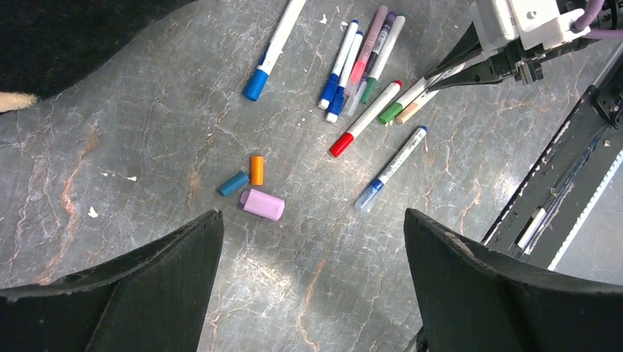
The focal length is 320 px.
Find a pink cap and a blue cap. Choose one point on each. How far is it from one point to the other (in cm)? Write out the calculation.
Pink cap: at (262, 204), depth ≈ 32.9 cm
Blue cap: at (256, 83), depth ≈ 32.8 cm
Offset in the image plane ≈ 12.6 cm
Depth offset = 32.9 - 32.8 = 0.1 cm
Total distance = sqrt(offset in the image plane^2 + depth offset^2) = sqrt(12.6^2 + 0.1^2) = 12.6 cm
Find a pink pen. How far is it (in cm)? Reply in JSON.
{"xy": [360, 67], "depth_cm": 36.1}
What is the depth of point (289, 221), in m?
0.356
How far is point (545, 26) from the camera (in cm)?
19.8
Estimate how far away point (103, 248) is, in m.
0.304
